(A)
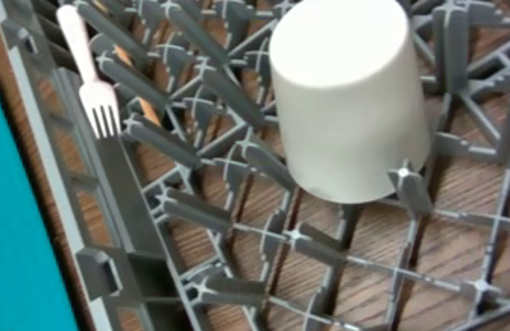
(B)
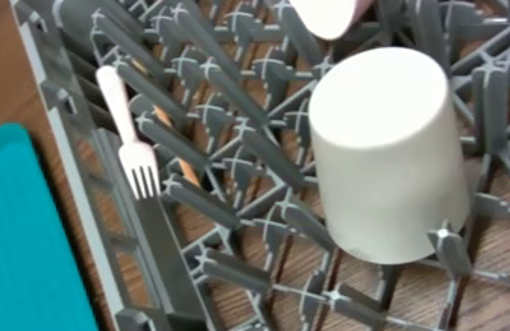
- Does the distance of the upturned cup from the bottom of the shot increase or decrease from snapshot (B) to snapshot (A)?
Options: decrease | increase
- increase
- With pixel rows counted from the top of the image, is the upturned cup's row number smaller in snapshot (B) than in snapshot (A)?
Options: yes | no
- no
